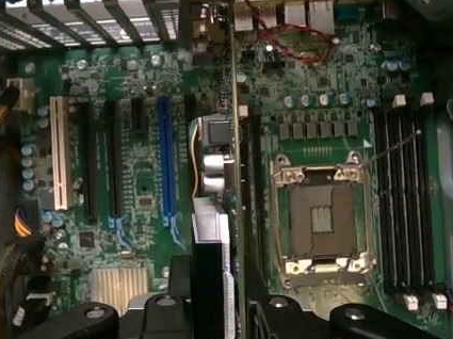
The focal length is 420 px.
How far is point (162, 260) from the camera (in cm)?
32.3
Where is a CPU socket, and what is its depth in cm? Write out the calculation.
Pixel: (321, 219)
Edge pixels: (319, 166), (325, 280)
Size in pixels = √((325 - 319)² + (280 - 166)²) = 114 px
True size ≈ 8.5 cm
Distance from the camera = focal length · true size / size in pixels = 420 · 8.5 / 114 = 31.3 cm
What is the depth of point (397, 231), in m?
0.31
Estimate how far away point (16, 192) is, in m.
0.33
